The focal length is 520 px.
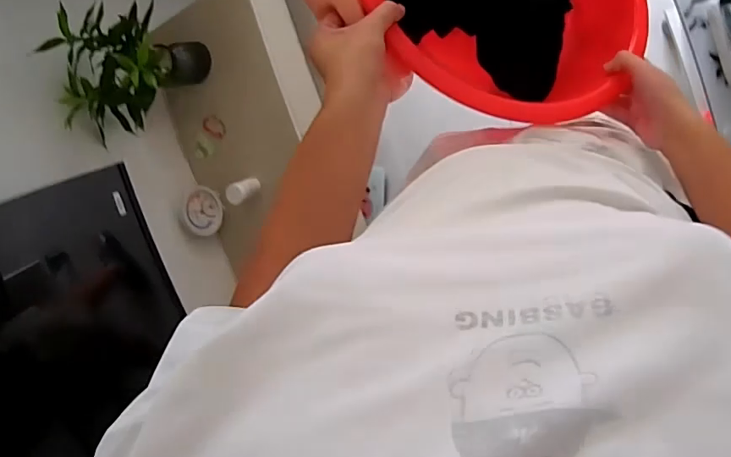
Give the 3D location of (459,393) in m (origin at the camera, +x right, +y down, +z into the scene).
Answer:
(0.040, 0.072, 0.218)

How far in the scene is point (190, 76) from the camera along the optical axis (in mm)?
1221

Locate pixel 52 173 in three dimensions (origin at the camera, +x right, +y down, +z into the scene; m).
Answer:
(-0.634, -0.109, 0.908)

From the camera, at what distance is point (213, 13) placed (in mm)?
1274

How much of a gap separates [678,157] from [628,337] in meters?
0.32

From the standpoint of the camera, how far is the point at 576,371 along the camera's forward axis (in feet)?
0.69

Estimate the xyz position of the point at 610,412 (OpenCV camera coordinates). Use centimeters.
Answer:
(9.9, 7.7, 18.9)

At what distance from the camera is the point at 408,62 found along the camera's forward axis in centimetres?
49.1

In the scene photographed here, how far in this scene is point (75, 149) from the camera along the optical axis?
970mm

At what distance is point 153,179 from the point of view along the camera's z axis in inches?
46.32

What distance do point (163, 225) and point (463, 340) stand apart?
3.480 feet

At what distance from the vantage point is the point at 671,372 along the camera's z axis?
0.20 meters

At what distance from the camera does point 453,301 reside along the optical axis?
0.26 metres

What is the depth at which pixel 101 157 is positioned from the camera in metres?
1.03
